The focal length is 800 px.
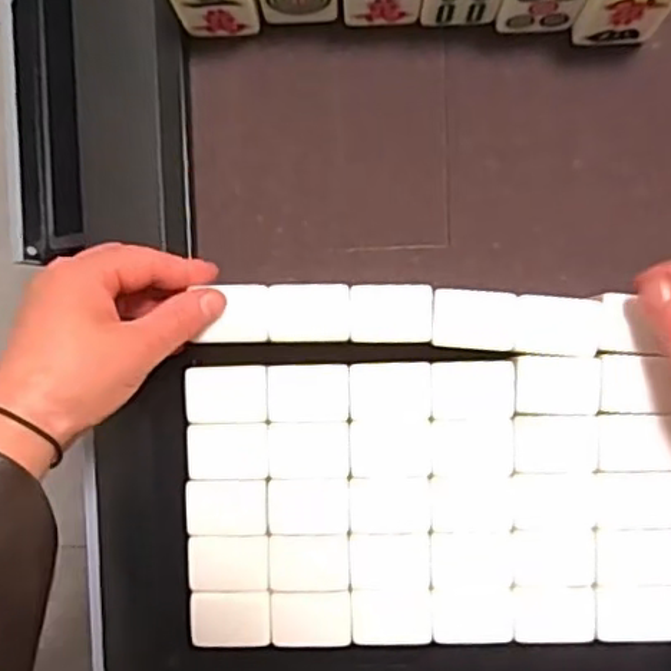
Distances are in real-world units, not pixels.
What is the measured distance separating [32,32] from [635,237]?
1.298ft

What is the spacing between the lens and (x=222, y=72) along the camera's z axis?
48.6 cm

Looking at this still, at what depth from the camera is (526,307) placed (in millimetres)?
421

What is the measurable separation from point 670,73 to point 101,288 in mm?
345

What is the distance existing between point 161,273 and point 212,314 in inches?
1.29

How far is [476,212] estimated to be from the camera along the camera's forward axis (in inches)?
18.97

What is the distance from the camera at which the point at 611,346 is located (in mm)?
416

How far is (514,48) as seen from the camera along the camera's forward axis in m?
0.49

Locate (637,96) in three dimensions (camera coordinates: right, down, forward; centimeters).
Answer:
(17.5, -13.5, 48.1)

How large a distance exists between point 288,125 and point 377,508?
8.96 inches

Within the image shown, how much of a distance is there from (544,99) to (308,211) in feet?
0.50

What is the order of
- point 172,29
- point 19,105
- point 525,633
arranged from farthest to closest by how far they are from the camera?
point 19,105, point 172,29, point 525,633

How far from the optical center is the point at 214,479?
41.5 centimetres

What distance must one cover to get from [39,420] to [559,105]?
1.113 ft

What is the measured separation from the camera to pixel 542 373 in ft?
1.37

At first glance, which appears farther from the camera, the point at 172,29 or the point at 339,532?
the point at 172,29

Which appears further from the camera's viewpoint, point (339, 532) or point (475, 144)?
point (475, 144)

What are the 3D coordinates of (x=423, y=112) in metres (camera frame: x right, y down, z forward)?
(0.052, -0.127, 0.485)

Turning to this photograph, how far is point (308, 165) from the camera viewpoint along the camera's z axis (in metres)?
0.48

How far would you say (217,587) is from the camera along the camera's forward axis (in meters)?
0.41

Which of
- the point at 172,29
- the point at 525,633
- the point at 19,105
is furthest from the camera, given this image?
the point at 19,105

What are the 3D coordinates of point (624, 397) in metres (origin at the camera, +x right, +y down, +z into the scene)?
(0.150, 0.034, 0.414)

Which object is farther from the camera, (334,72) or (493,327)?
(334,72)
